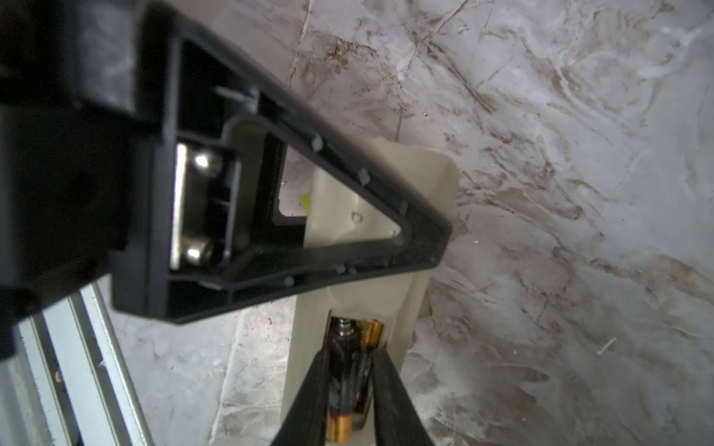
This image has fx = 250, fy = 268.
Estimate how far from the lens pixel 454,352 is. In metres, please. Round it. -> 0.18
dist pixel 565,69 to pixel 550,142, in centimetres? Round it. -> 6
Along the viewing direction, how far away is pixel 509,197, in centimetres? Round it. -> 19
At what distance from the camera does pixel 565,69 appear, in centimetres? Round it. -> 21
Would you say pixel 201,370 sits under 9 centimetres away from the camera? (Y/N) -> N
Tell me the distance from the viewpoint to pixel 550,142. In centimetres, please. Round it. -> 20
